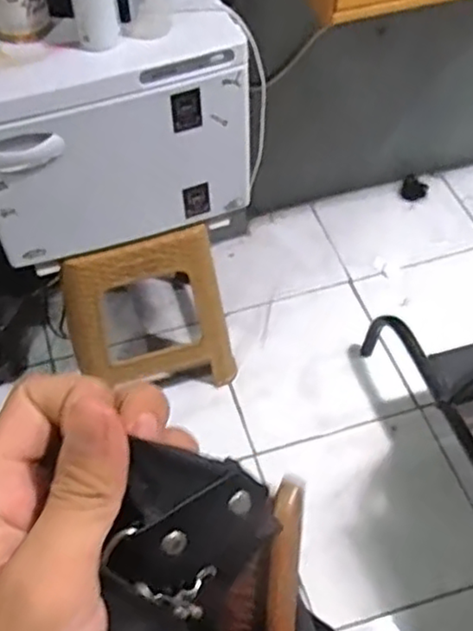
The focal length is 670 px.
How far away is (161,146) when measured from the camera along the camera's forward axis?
1.12 metres

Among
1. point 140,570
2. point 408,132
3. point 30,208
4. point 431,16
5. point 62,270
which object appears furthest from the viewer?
point 408,132

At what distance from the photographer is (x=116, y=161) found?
111.5 cm

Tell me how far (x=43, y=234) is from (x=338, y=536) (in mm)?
821

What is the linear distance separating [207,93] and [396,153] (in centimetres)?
96.7

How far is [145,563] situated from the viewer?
0.20 m

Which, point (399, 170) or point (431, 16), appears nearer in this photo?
point (431, 16)

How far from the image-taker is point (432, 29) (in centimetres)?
161.0

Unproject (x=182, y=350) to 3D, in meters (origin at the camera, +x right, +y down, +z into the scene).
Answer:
(-0.116, 0.077, 1.439)

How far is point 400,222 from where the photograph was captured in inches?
75.42

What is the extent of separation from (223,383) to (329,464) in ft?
1.07

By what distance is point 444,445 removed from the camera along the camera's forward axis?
148.6 cm

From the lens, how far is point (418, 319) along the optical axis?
1.71 meters

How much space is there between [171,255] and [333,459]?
0.54 m

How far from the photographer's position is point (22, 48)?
1.08m

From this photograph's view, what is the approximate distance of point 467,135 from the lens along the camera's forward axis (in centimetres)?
195.9

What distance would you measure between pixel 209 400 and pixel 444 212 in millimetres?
875

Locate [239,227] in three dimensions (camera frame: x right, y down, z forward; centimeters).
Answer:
(0.7, -23.4, 185.7)

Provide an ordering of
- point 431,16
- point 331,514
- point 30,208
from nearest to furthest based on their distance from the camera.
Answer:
point 30,208, point 331,514, point 431,16

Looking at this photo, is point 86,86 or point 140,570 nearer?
point 140,570

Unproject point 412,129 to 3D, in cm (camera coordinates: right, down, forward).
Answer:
(45.9, -48.5, 185.6)

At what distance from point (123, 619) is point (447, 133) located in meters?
1.93

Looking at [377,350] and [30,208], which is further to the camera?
[377,350]
